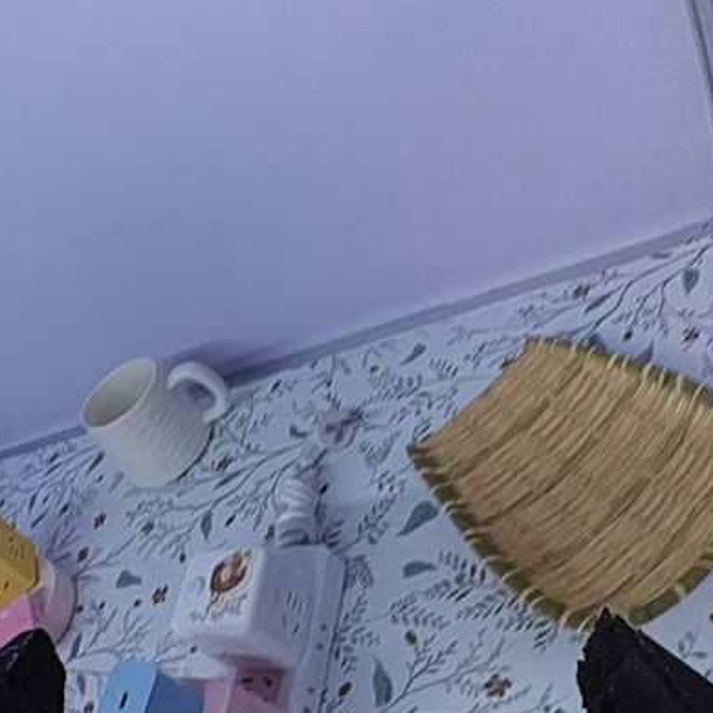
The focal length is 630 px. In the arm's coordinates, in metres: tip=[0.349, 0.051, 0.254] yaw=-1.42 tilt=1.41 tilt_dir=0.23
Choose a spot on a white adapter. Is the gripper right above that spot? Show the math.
White adapter: at (246, 592)
Spot straight below the gripper: below the image
Gap right in the image ≈ -0.119 m
Gap up in the image ≈ 0.133 m
Image right, in the arm's axes = (cos(yaw), sin(yaw)) = (cos(-1.42), sin(-1.42)) = (0.150, -0.989)
Image up, in the arm's axes = (-sin(yaw), cos(yaw)) = (0.989, 0.150)
Move = gap right * image right + gap up * image up = -0.119 * (0.150, -0.989) + 0.133 * (0.989, 0.150) = (0.114, 0.138) m
Goal = tip + move = (0.349, 0.051) + (0.114, 0.138) = (0.463, 0.189) m
Length of the move = sqrt(0.114^2 + 0.138^2) = 0.179 m
Lined up (within 0.02 m)? 0.179 >= 0.02, so no
